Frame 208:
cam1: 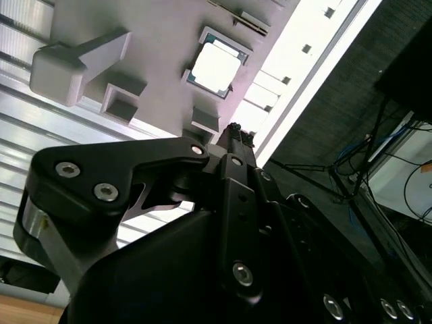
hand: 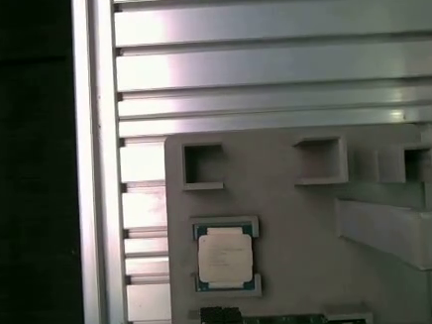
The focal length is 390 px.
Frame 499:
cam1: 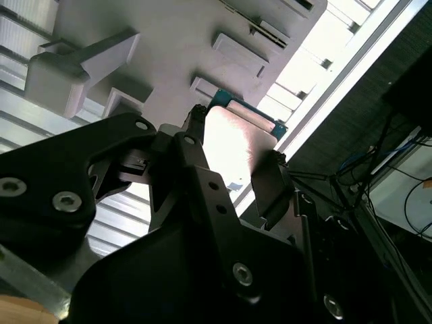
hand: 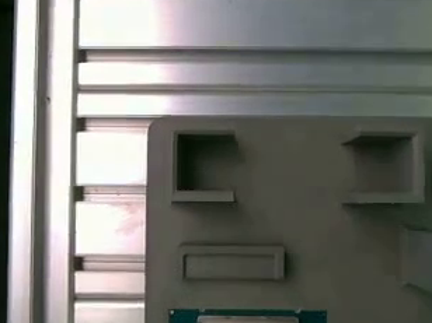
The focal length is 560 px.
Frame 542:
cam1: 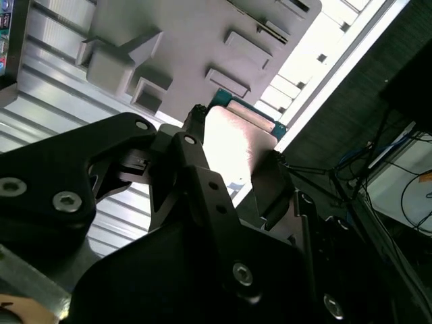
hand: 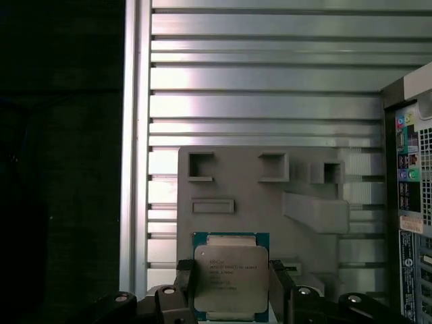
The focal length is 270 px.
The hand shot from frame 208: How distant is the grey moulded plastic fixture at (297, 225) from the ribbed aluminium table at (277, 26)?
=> Roughly 0.173 meters.
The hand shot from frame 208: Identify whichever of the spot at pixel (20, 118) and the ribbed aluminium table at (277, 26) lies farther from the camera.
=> The spot at pixel (20, 118).
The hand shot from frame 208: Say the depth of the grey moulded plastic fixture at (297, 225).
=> Roughly 0.333 meters.
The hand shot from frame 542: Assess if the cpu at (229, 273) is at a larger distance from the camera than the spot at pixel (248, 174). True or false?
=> False.
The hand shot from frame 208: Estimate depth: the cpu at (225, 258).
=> Roughly 0.315 meters.
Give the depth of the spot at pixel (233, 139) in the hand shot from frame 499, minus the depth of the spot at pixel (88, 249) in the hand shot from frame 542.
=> -0.869 meters.
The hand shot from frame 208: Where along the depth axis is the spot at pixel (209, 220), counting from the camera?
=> Roughly 0.321 meters.
